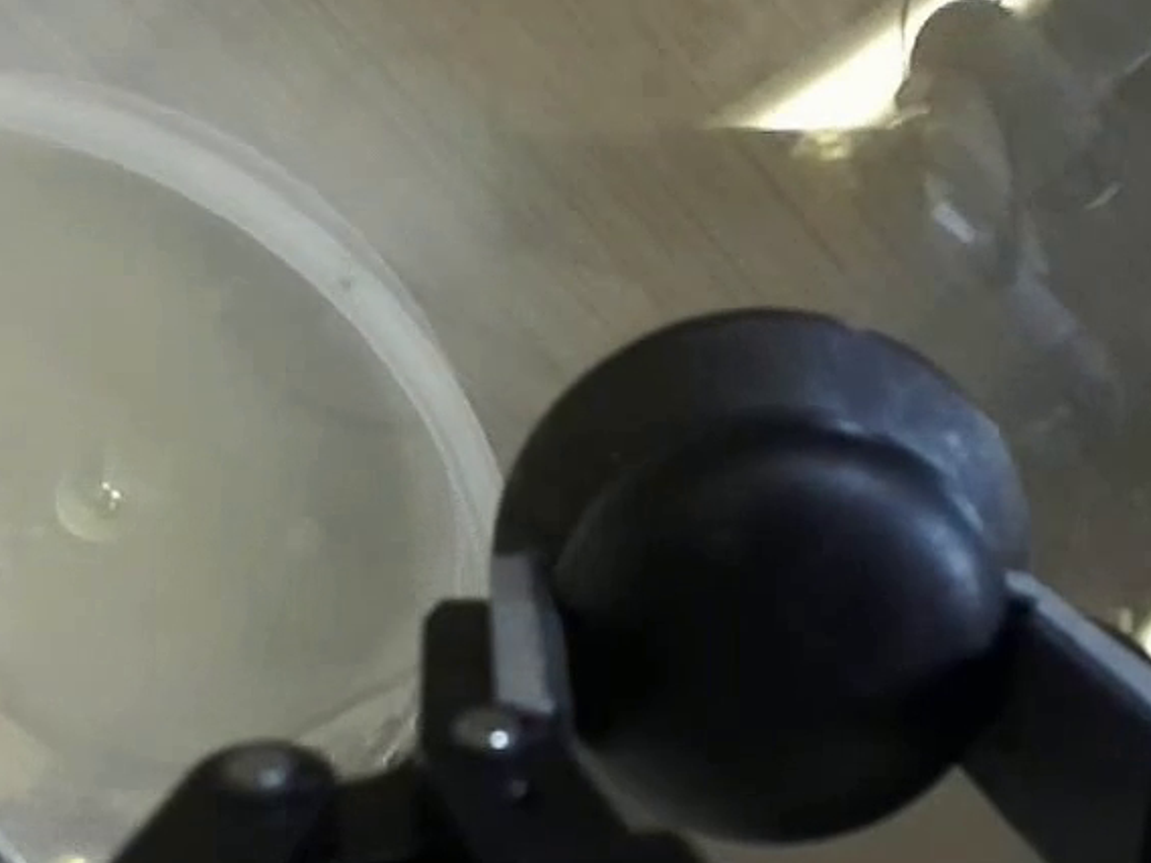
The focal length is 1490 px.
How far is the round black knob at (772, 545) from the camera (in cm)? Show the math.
Physical size ≈ 5.8 cm
Edges: (679, 325), (887, 815)
Size in the image = √((887 - 679)² + (815 - 325)²) = 532 px
Depth = focal length × physical size / size in the image = 1490 × 5.8 / 532 = 16.2 cm
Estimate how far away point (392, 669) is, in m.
0.415
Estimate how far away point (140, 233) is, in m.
0.358
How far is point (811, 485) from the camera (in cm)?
14.8
